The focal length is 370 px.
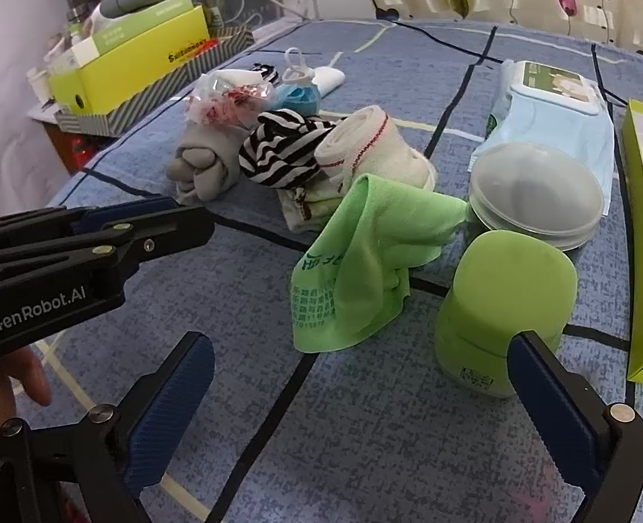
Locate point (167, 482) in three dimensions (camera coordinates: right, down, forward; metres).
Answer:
(-0.076, 0.107, 0.144)

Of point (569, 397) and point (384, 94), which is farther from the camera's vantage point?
point (384, 94)

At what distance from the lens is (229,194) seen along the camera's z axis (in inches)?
10.80

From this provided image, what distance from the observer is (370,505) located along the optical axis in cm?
12.8

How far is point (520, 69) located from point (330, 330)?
0.765ft

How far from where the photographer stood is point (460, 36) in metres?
0.442

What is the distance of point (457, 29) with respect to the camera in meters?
0.460

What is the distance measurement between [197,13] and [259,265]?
0.556m

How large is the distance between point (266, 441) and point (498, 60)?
48.4 centimetres

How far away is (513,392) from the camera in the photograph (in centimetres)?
13.8

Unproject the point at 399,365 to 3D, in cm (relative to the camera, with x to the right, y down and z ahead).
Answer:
(3.7, 5.0, 17.0)

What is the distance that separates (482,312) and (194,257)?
0.189 metres

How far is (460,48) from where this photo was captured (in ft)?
1.373

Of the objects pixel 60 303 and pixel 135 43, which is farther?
pixel 135 43

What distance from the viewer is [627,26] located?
0.340 metres

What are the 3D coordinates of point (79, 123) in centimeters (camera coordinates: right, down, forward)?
(-38.0, -19.9, 44.9)

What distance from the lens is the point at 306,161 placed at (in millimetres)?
207

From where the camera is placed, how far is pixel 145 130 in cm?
37.9

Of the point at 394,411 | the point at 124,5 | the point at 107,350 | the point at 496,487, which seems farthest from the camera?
the point at 124,5

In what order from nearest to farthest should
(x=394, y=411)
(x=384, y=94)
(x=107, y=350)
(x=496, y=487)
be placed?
(x=496, y=487), (x=394, y=411), (x=107, y=350), (x=384, y=94)

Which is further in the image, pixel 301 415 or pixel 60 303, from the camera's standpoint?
pixel 301 415

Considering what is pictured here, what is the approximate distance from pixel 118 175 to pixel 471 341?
35.4 centimetres

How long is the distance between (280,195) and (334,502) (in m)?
0.182
